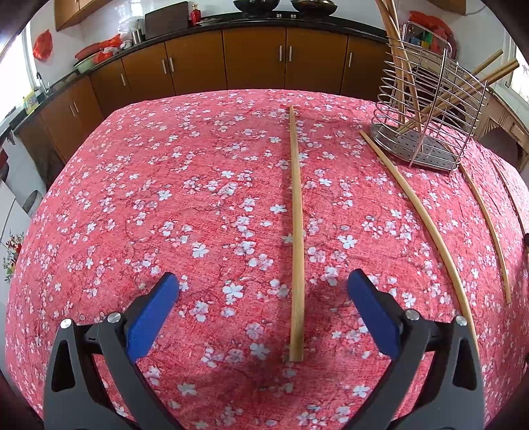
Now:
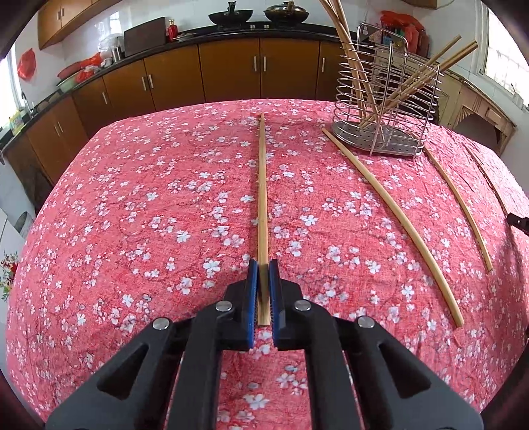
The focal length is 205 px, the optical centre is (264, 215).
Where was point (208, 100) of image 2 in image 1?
[230, 87]
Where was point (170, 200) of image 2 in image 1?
[185, 203]
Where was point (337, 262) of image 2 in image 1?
hidden
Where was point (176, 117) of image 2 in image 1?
[197, 103]
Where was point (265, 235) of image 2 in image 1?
[302, 259]
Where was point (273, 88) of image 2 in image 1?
[298, 79]
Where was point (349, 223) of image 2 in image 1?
[389, 247]
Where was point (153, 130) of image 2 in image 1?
[170, 116]
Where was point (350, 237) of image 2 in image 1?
[389, 265]
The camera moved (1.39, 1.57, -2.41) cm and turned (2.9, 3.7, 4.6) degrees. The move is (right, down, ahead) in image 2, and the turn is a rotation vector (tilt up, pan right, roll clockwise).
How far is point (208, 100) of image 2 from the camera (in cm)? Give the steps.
In image 1: (230, 87)
Lens distortion: too large to triangulate
Depth ≈ 115.4 cm
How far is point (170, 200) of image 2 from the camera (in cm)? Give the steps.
In image 1: (185, 203)
Lens distortion: too large to triangulate
Depth ≈ 16.4 cm
